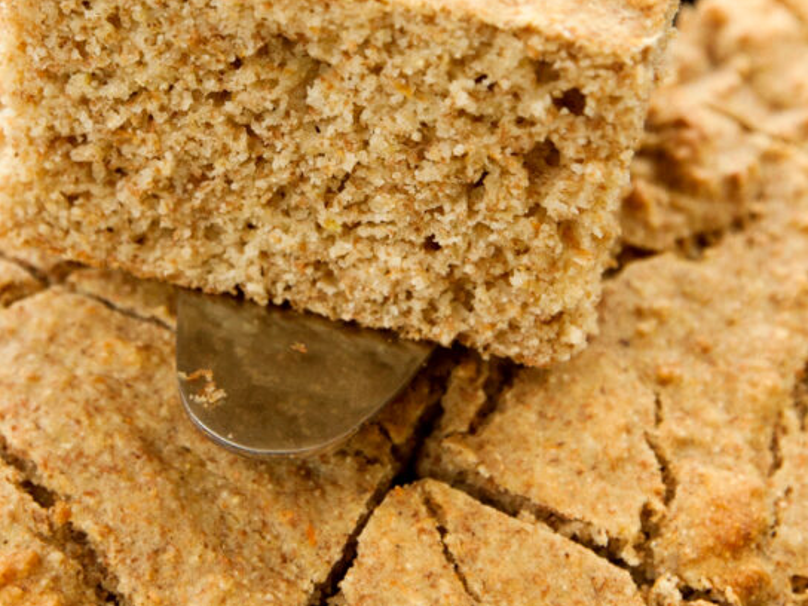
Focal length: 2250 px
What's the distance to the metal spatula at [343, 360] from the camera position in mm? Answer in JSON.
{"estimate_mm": 288}
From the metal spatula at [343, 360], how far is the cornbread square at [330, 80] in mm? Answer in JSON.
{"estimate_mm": 41}
